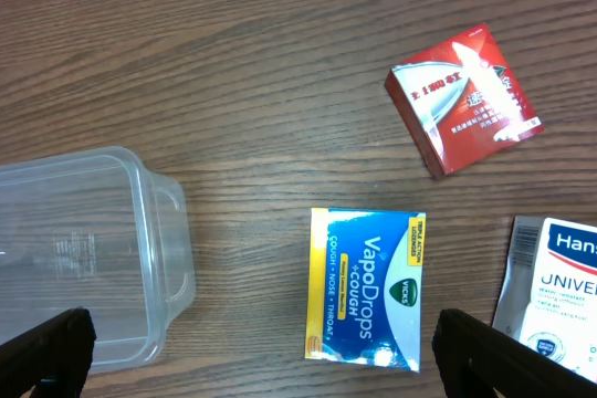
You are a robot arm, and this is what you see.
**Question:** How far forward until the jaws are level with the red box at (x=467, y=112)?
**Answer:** 7.2 inches

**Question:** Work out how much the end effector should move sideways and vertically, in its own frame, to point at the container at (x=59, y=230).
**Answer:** Left by 7.4 inches / down by 3.7 inches

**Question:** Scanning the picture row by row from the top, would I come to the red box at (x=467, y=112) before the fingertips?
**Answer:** Yes

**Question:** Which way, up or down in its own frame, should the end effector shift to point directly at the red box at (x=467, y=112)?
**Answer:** Up

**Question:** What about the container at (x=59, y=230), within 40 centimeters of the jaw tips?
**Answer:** Yes

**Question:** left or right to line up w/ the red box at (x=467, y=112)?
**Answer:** Right

